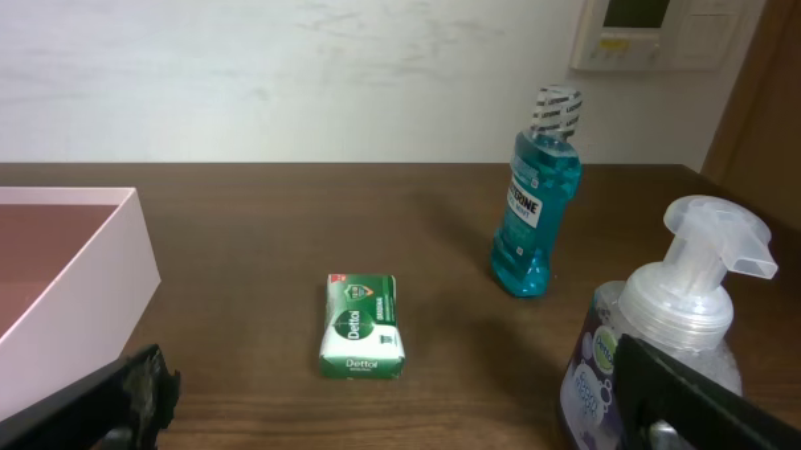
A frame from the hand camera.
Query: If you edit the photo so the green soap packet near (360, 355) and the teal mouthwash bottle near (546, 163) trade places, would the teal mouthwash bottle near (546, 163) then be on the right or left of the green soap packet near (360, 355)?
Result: left
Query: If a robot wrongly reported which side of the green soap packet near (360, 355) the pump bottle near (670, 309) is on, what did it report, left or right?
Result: left
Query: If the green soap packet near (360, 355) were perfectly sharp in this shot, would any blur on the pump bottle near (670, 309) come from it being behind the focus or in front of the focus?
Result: in front of the focus
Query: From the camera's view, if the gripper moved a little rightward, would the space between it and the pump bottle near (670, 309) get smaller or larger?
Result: smaller
